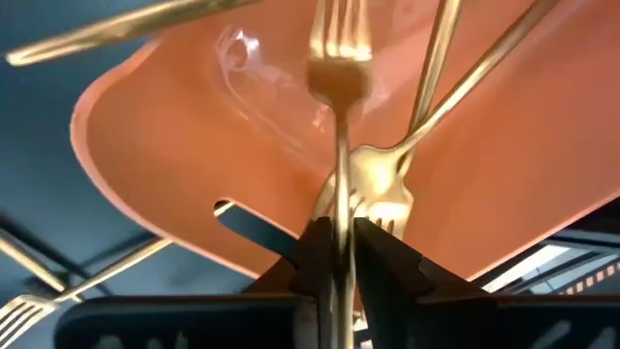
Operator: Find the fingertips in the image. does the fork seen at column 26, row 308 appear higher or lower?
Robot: lower
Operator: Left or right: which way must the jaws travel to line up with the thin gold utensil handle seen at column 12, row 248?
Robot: left
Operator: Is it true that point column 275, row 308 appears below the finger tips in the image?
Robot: yes
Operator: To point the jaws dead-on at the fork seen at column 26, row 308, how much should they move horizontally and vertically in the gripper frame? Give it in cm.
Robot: 22.2 to the left, 11.4 down
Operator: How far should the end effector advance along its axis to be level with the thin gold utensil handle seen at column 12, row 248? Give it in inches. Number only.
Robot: 2.7
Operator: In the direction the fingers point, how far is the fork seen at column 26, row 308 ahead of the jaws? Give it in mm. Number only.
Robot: 85
